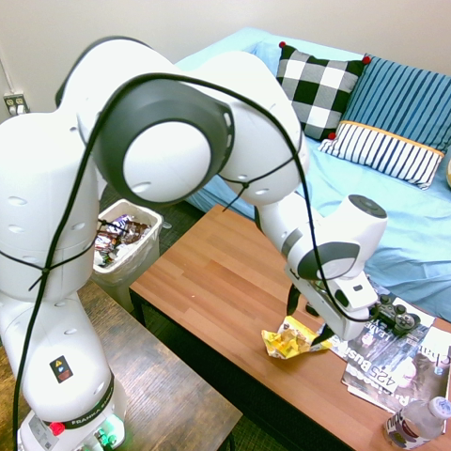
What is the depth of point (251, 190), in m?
0.422
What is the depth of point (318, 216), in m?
0.603
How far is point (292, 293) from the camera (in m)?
0.803
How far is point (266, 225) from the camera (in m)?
0.641
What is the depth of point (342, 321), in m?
0.670
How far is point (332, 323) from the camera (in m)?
0.695
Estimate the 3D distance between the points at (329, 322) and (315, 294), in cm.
5.8
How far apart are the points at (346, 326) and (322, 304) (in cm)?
6.3
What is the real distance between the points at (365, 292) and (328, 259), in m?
0.149
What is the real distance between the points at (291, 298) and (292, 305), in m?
0.017
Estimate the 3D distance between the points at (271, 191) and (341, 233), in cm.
21.4
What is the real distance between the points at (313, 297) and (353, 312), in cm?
9.8
